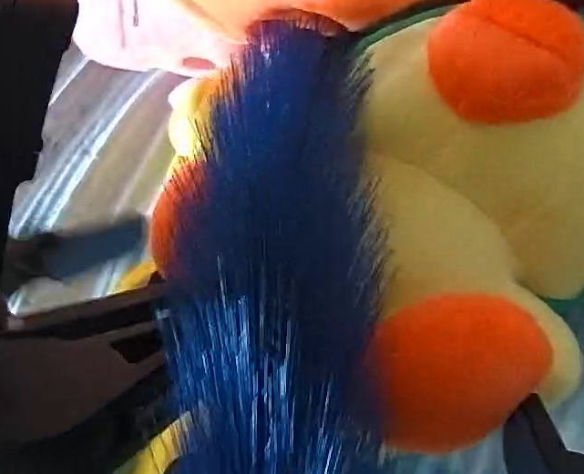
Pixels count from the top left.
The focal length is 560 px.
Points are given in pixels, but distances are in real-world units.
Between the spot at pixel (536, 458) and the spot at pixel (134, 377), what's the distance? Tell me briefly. Approximately 8.0 cm.
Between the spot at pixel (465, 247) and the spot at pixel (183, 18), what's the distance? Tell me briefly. Approximately 15.0 cm.
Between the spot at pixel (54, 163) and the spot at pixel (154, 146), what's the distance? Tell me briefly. Approximately 6.1 cm.
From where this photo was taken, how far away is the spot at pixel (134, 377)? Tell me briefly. About 11.1 cm.
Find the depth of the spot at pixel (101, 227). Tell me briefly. Maybe 20.5 cm.
